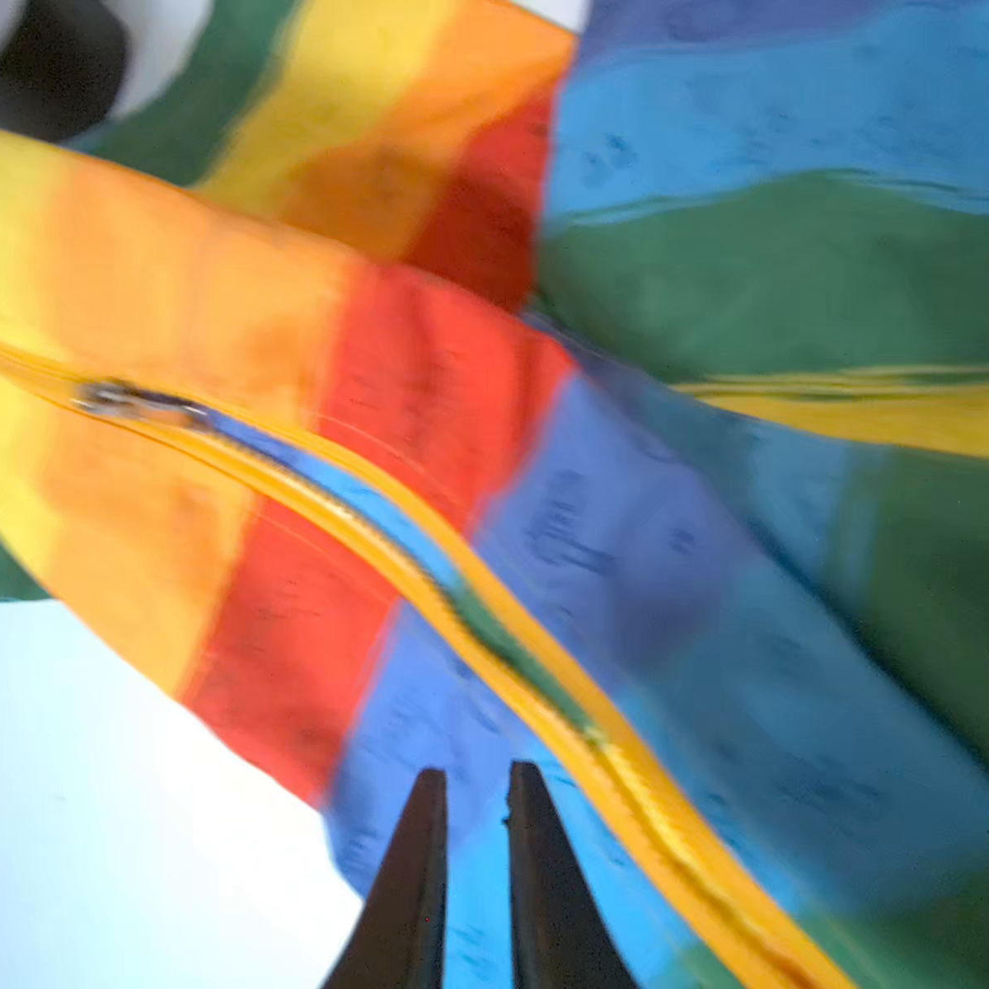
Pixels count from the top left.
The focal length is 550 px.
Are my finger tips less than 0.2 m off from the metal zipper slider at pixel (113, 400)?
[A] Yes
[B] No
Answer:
A
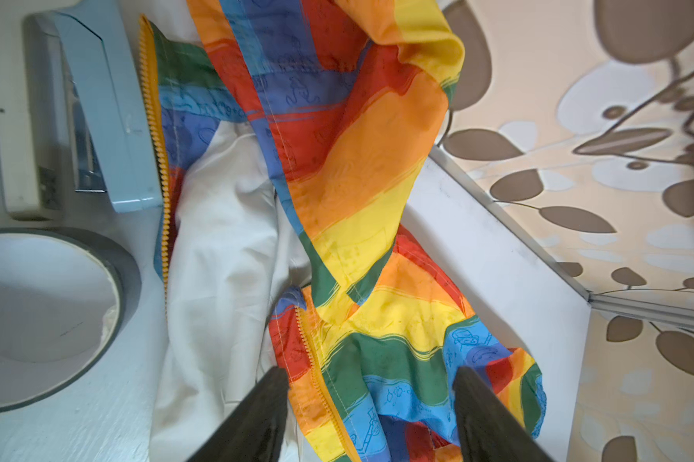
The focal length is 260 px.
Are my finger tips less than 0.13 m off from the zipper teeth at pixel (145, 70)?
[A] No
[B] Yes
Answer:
A
